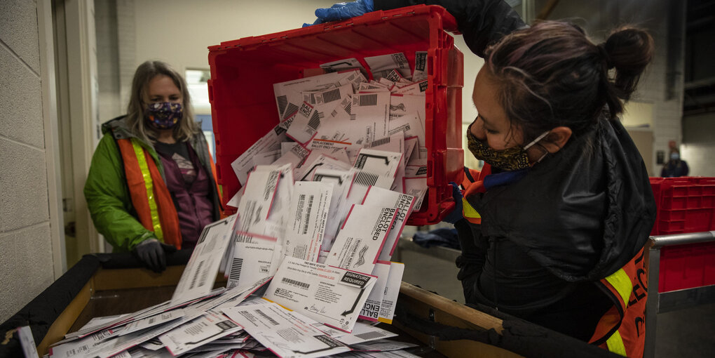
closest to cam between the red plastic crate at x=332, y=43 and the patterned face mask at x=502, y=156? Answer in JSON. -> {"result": "patterned face mask"}
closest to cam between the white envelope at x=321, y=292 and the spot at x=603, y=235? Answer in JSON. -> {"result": "spot at x=603, y=235"}
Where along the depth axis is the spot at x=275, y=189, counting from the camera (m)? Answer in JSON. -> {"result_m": 1.198}
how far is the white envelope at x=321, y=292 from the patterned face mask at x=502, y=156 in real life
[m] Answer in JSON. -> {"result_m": 0.415}
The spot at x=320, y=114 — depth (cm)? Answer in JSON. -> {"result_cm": 130.9}
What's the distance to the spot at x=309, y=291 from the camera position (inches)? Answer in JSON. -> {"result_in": 37.2}
